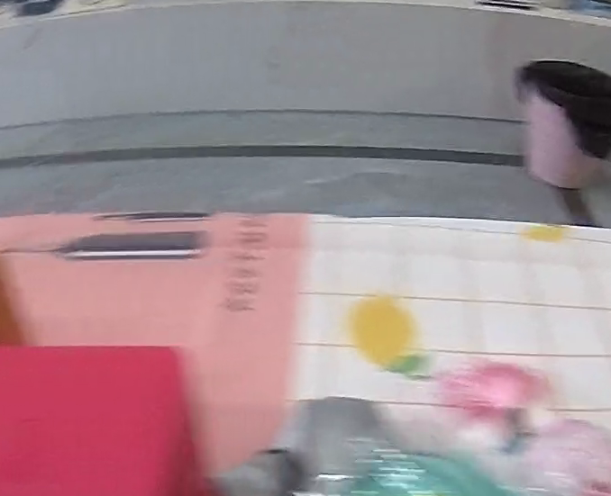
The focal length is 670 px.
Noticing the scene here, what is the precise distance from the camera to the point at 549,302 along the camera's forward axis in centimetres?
46.9

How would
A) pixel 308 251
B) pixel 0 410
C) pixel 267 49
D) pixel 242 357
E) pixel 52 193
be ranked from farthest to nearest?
1. pixel 267 49
2. pixel 52 193
3. pixel 308 251
4. pixel 242 357
5. pixel 0 410

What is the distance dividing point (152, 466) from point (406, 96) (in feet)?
5.026

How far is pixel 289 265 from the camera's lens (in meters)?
0.501

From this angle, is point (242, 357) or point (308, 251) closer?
point (242, 357)

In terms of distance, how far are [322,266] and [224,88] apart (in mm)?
1268

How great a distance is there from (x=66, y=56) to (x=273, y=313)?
141.9cm

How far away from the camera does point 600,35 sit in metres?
1.504

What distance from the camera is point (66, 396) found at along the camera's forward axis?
255 mm

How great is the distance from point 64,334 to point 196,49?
4.258 ft

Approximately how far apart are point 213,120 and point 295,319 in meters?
1.290

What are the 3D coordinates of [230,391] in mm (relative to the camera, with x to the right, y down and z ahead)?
(-47, 88, 408)

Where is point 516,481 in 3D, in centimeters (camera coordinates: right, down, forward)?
(10.6, 11.3, 30.9)

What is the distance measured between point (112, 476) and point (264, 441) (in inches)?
6.39

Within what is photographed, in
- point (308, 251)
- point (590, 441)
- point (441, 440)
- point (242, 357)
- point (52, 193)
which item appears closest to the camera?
point (590, 441)

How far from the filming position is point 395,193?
4.524 feet

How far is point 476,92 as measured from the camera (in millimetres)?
1630

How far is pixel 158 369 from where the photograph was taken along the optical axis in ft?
0.877

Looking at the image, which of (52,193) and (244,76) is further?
(244,76)

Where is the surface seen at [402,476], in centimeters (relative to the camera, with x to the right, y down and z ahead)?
(4.6, 10.7, 30.2)

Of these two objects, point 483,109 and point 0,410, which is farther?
point 483,109

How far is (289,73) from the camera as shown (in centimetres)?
164.4

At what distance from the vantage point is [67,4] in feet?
5.356
